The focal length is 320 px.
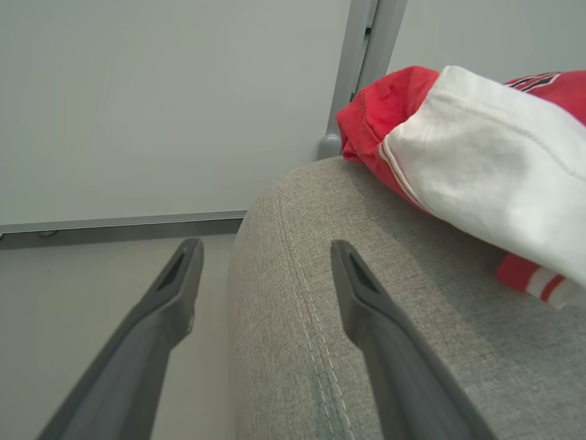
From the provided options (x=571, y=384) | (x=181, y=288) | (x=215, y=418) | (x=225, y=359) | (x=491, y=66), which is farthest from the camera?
(x=491, y=66)

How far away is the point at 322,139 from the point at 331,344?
1.493 feet

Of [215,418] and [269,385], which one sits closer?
[269,385]

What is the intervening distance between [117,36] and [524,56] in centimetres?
63.6

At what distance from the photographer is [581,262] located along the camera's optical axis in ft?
0.373

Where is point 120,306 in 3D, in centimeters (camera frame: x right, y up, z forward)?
(-29.8, -15.1, 51.8)

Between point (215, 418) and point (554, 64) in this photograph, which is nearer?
point (215, 418)

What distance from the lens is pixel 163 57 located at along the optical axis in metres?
0.426

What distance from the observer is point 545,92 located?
168 mm

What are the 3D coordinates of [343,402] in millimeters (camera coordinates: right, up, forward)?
(23, -83, 148)

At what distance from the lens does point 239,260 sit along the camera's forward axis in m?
0.278

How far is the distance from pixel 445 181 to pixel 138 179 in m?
0.508

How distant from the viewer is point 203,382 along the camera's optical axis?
44.8 centimetres

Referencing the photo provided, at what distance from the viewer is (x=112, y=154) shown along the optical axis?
493mm

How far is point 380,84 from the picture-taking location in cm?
25.3

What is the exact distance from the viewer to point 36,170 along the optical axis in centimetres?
47.4

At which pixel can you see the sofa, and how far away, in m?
(473,341), 0.154 m

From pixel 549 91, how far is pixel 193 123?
44.5cm
